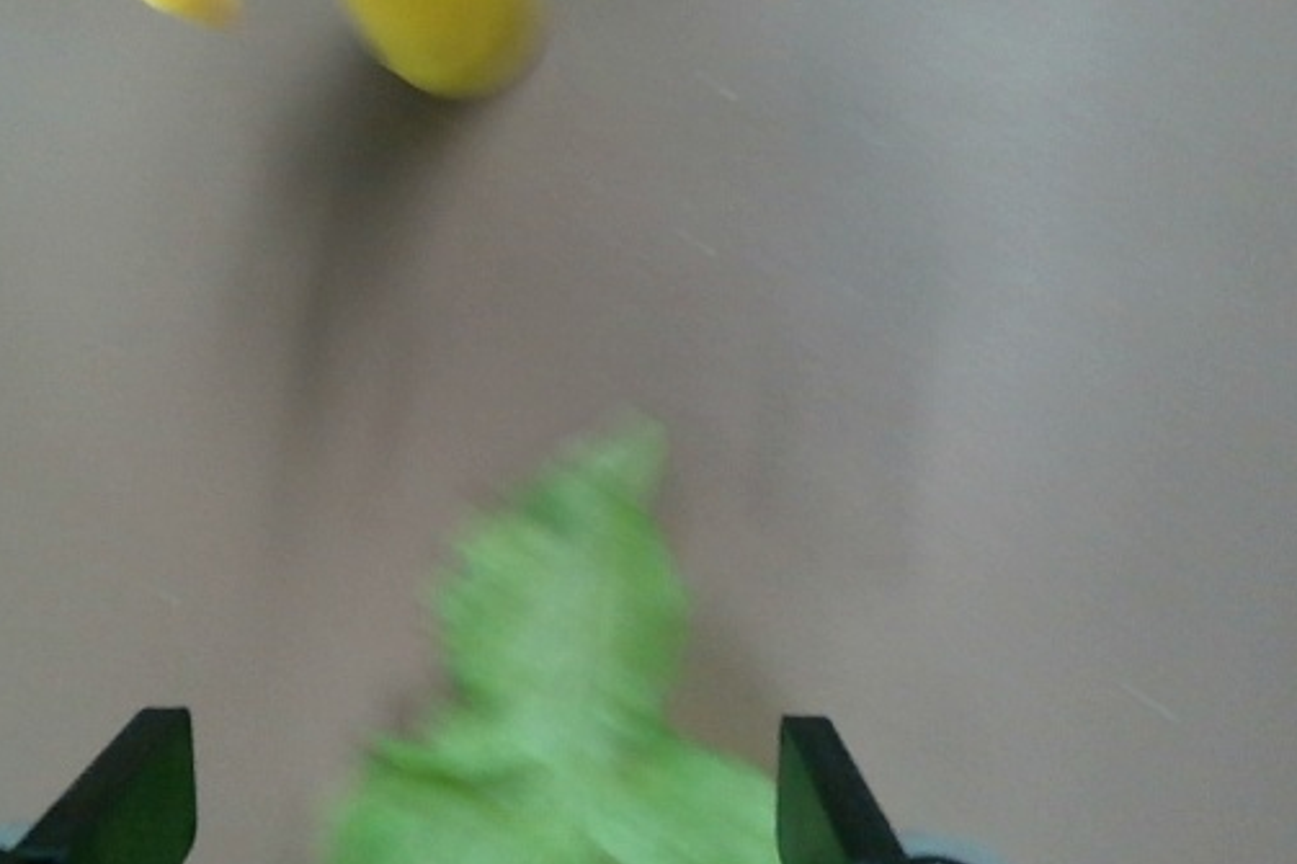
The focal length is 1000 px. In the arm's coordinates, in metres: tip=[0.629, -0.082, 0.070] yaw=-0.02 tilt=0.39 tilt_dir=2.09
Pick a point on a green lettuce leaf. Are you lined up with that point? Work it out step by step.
Green lettuce leaf: pixel (545, 839)
Where the gripper would land: (564, 699)
Error right in the picture ~ -0.004 m
Error up in the picture ~ -0.029 m
Picture right, in the arm's axes = (cos(yaw), sin(yaw)) = (cos(-0.02), sin(-0.02)) = (1.000, -0.020)
Picture up, in the arm's axes = (-sin(yaw), cos(yaw)) = (0.020, 1.000)
Move = error right * picture right + error up * picture up = -0.004 * (1.000, -0.020) + (-0.029) * (0.020, 1.000) = (-0.005, -0.029) m
Goal = tip + move = (0.629, -0.082) + (-0.005, -0.029) = (0.624, -0.111) m
Length of the move = sqrt((-0.005)**2 + (-0.029)**2) = 0.029 m
Lined up (within 0.02 m)? 0.029 >= 0.02, so no
